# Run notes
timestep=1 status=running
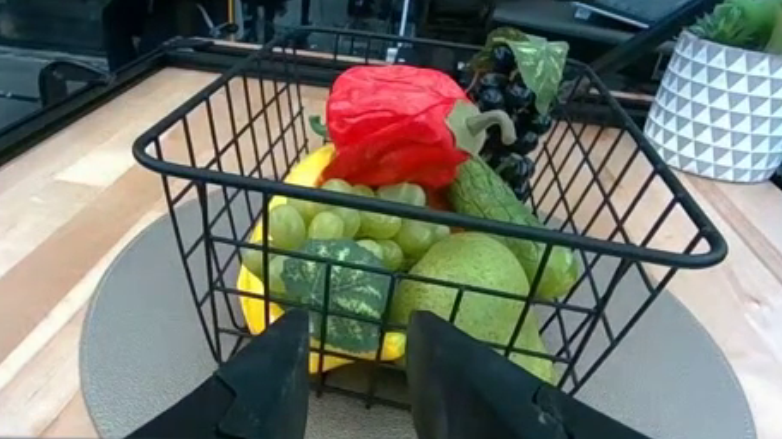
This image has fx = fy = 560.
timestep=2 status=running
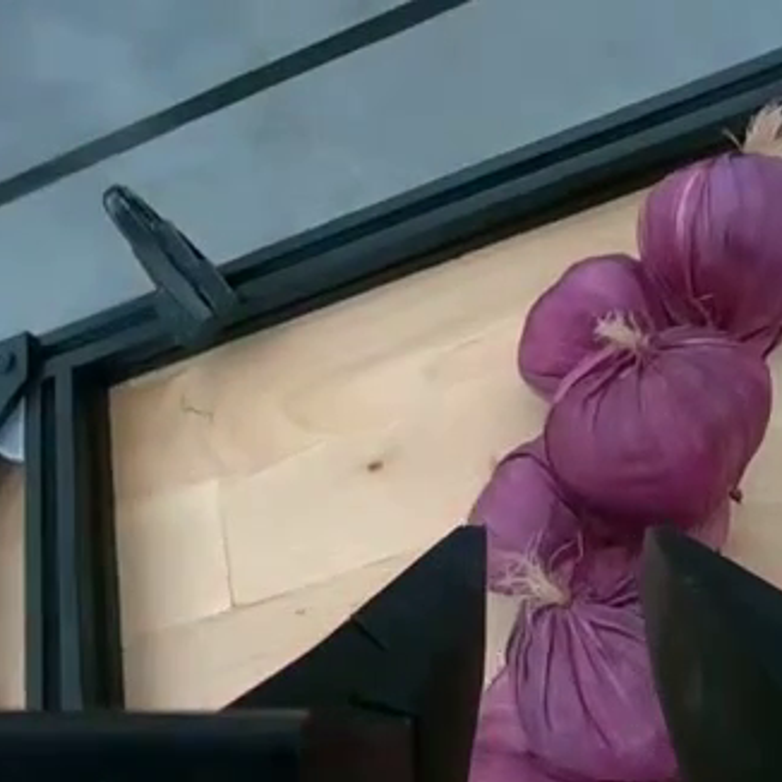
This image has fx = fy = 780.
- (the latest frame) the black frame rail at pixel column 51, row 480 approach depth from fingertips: 0.153 meters
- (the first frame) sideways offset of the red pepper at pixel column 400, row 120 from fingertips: 0.038 meters right
